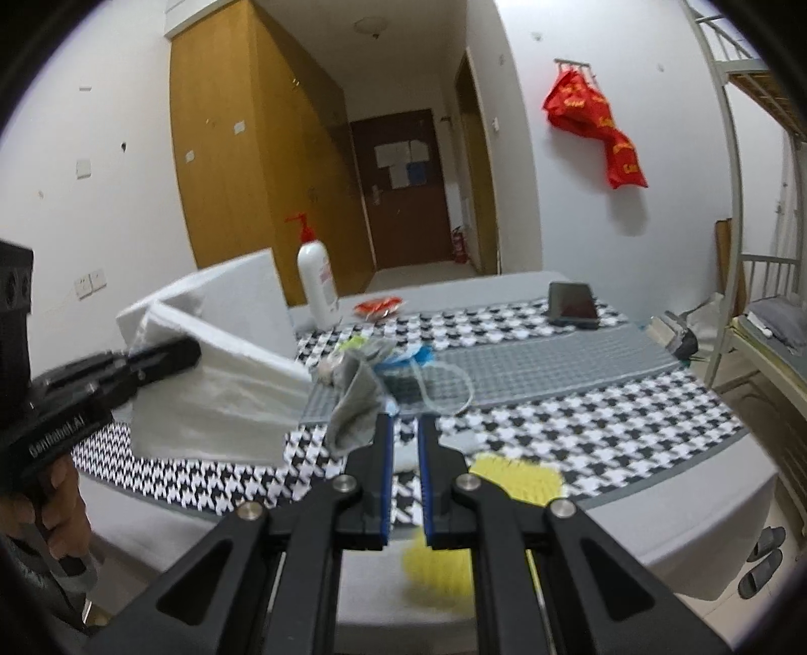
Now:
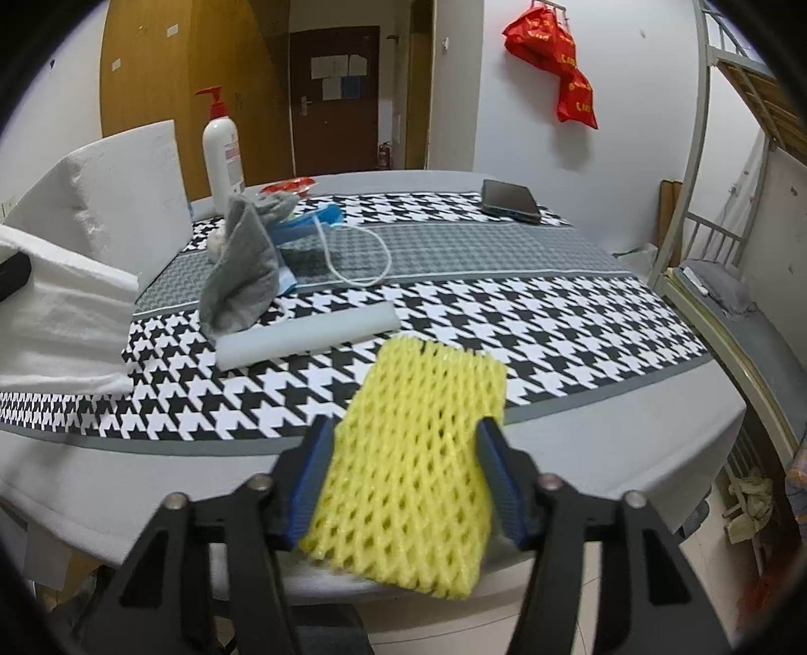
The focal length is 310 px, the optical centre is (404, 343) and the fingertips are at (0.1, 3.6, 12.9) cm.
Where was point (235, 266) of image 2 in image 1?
[353, 402]
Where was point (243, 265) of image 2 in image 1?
[359, 401]
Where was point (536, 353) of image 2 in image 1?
[581, 462]
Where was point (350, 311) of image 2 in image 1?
[443, 437]
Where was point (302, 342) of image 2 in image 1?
[408, 463]
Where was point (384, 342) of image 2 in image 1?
[468, 464]
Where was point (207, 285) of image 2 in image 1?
[331, 417]
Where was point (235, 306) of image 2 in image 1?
[354, 431]
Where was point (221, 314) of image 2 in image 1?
[342, 436]
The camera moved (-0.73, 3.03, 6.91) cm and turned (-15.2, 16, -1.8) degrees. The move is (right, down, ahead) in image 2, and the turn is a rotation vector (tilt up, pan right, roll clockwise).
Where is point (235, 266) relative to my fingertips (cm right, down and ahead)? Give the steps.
In image 1: (353, 402)
Lens distortion: too large to triangulate
Depth by eye ≈ 16.4 cm
Right of the camera ≈ -10.3 cm
Down from the camera ≈ -4.7 cm
From the fingertips = (right, down, depth) - fingertips = (-10.3, -4.7, 16.4) - (0.1, 3.6, 12.9) = (-10.4, -8.3, 3.5) cm
Would the fingertips close on that exact spot? no
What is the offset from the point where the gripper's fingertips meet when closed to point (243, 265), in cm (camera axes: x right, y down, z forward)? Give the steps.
In image 1: (359, 401)
Lens distortion: too large to triangulate
Depth by eye ≈ 17.0 cm
Right of the camera ≈ -10.0 cm
Down from the camera ≈ -4.9 cm
From the fingertips = (right, down, depth) - fingertips = (-10.0, -4.9, 17.0) - (0.1, 3.6, 12.9) = (-10.1, -8.5, 4.1) cm
Would the fingertips close on that exact spot? no
